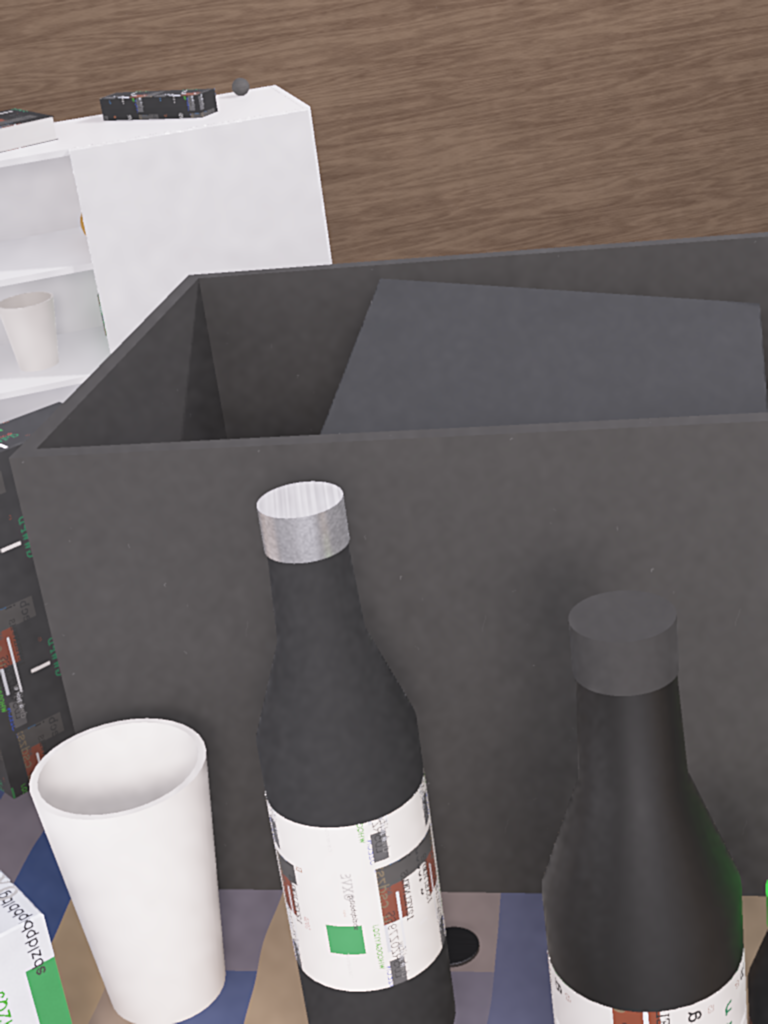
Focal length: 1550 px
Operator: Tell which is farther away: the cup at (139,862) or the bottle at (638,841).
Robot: the cup
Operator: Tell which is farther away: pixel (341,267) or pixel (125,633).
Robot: pixel (341,267)
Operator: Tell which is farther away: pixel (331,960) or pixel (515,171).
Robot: pixel (515,171)
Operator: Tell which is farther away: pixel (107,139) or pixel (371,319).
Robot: pixel (107,139)
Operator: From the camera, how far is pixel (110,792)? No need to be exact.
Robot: approximately 655 mm
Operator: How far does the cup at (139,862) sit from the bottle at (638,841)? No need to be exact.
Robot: approximately 232 mm
